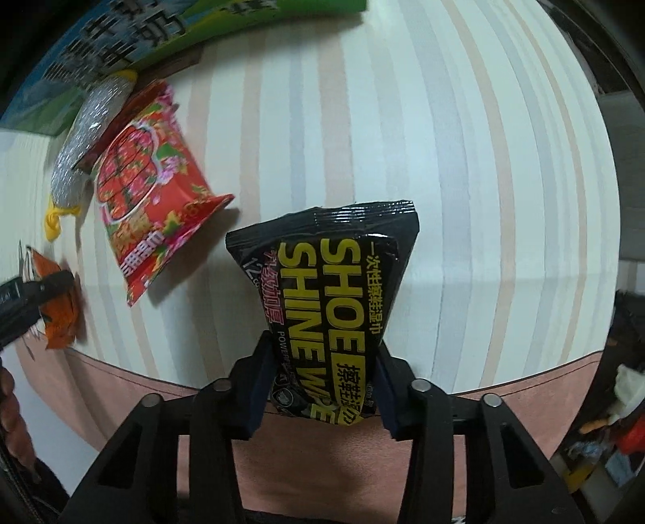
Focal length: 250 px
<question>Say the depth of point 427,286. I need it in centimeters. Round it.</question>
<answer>approx. 11 cm</answer>
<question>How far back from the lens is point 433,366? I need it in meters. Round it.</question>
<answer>approx. 0.12 m</answer>
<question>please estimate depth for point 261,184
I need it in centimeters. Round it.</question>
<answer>approx. 11 cm</answer>
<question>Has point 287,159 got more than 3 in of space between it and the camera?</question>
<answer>yes</answer>
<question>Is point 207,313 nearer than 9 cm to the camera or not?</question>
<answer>no</answer>
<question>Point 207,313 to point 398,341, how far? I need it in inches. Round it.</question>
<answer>approx. 4 in</answer>
